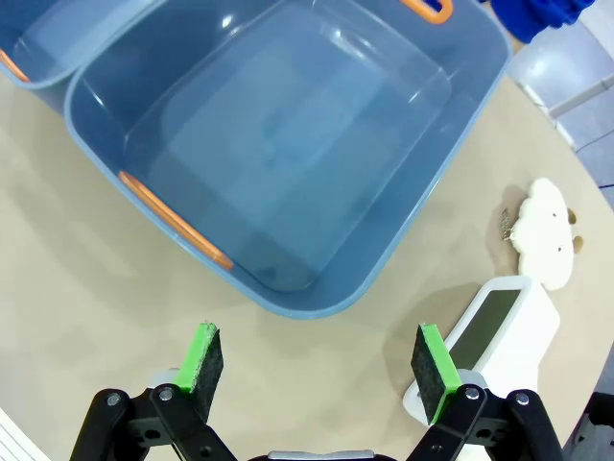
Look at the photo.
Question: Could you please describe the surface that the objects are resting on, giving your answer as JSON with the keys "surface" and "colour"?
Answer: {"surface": "tabletop", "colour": "beige"}

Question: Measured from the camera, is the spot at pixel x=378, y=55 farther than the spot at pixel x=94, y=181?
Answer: Yes.

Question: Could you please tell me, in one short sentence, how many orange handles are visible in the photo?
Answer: There are three orange handles visible.

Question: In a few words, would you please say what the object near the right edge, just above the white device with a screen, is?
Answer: A white, cloud-shaped item with brown parts

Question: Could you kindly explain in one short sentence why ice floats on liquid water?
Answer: Ice floats because it is less dense than liquid water.

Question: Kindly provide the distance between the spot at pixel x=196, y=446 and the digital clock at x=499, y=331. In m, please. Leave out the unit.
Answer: 0.217

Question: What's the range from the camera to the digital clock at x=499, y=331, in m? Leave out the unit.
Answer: 0.215

